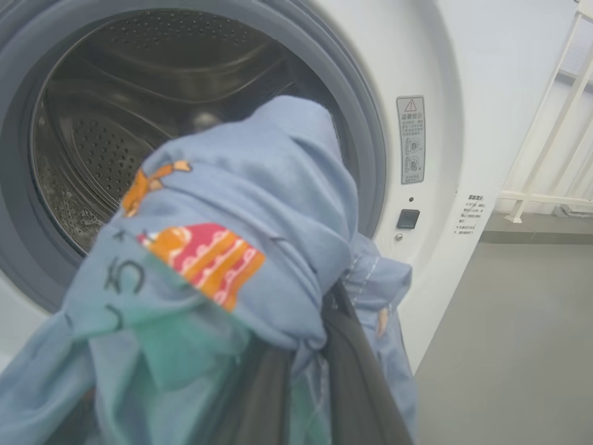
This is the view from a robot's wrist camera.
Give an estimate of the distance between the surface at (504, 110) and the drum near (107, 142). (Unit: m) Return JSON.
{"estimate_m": 0.58}
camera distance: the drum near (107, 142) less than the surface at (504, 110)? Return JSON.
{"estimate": false}
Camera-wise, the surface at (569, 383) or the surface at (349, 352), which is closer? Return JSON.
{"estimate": "surface at (349, 352)"}
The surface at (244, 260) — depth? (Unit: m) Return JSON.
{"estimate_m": 0.07}
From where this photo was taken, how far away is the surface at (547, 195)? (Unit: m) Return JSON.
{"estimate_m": 1.51}
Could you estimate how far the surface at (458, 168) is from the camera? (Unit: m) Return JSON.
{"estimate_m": 0.29}
